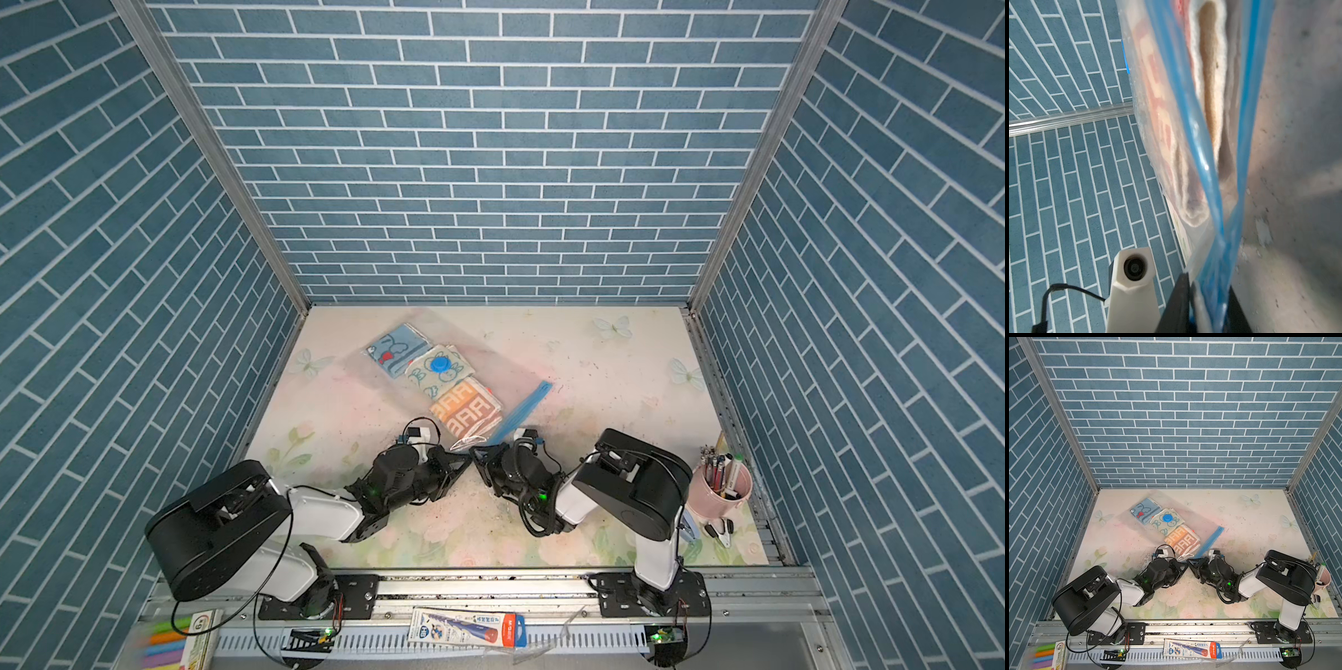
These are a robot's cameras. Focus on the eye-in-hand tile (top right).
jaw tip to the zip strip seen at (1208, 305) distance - 20 mm
